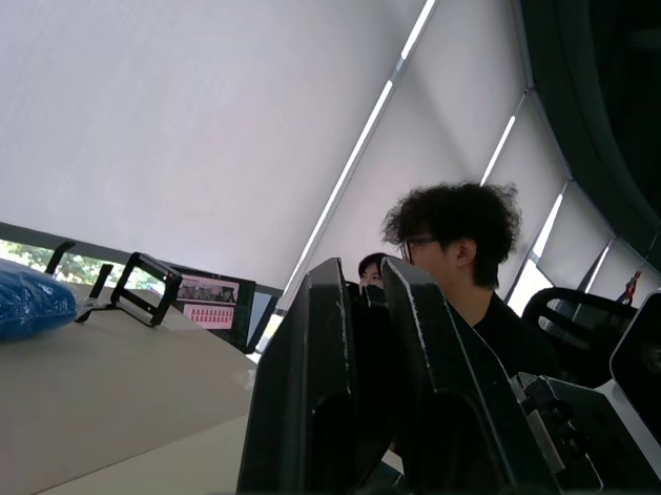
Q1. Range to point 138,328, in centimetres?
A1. Roughly 64.5 centimetres from the viewpoint.

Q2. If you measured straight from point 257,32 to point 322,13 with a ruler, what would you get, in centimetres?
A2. I'd say 26.3 centimetres.

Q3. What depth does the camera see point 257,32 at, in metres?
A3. Approximately 1.066 metres.

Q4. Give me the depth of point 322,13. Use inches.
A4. I'd say 48.0 inches.

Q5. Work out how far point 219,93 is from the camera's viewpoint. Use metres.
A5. Around 1.042 metres.

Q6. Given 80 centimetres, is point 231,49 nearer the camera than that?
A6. Nope.

